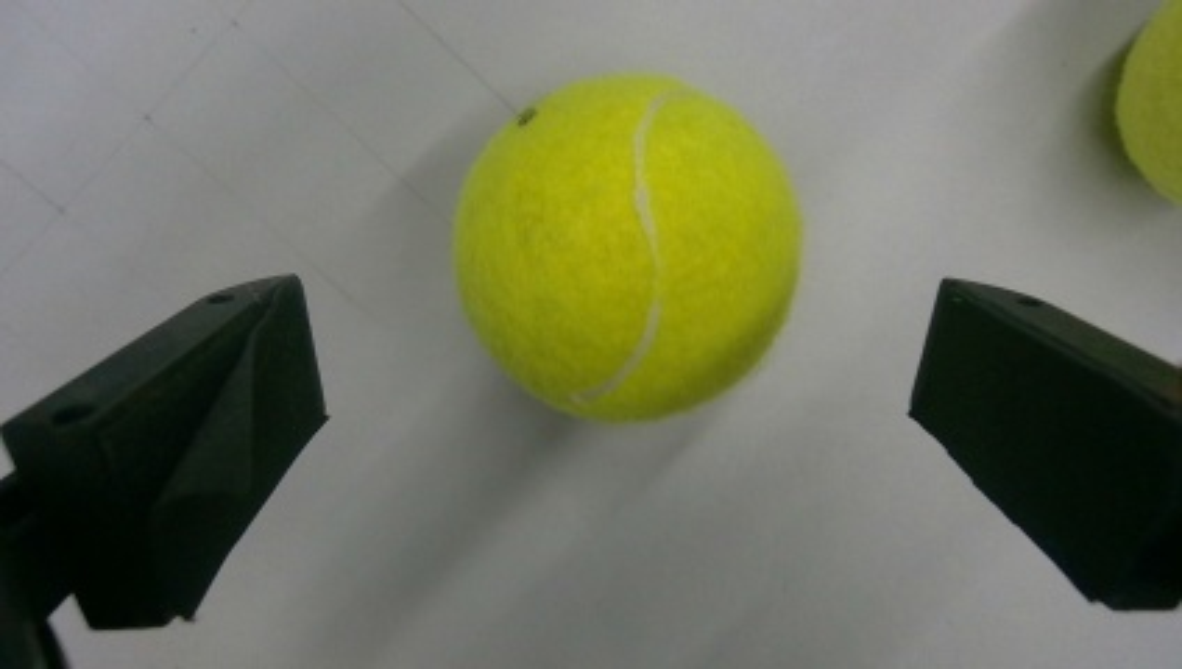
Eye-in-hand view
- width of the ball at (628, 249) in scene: 6.1 cm.
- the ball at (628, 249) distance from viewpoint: 9.3 cm.
